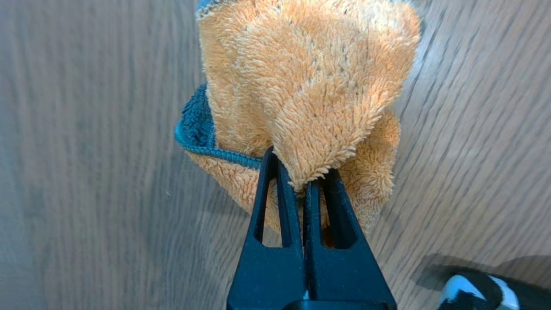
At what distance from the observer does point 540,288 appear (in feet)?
0.736

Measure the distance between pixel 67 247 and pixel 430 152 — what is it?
0.293 meters

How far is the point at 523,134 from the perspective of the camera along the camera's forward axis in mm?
183

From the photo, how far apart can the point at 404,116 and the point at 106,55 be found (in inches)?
7.23

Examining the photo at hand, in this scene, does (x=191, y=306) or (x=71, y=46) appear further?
(x=191, y=306)

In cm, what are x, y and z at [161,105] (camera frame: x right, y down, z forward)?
(-7.2, -3.1, 19.6)

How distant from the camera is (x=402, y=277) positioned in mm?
233

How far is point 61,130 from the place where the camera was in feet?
0.696

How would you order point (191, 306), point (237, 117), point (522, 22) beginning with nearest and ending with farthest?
point (237, 117) < point (522, 22) < point (191, 306)

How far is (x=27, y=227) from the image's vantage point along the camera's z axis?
0.254 meters

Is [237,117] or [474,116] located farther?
[474,116]

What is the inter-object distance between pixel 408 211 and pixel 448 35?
111 mm

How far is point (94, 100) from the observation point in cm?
20.0

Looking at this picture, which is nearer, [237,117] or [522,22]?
[237,117]

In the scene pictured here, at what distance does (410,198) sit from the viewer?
0.207 m

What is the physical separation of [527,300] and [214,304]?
231 millimetres

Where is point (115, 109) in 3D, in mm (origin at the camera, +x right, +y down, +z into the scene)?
(-105, -30, 200)

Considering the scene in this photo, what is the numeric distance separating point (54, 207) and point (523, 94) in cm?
33.0

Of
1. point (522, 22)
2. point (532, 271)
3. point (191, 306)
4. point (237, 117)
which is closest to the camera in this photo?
point (237, 117)

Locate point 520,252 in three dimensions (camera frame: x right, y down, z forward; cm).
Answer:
(17.0, 6.8, 21.4)

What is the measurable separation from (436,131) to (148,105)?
7.07 inches

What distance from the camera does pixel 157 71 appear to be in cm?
18.7

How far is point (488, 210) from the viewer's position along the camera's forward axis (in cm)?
20.5
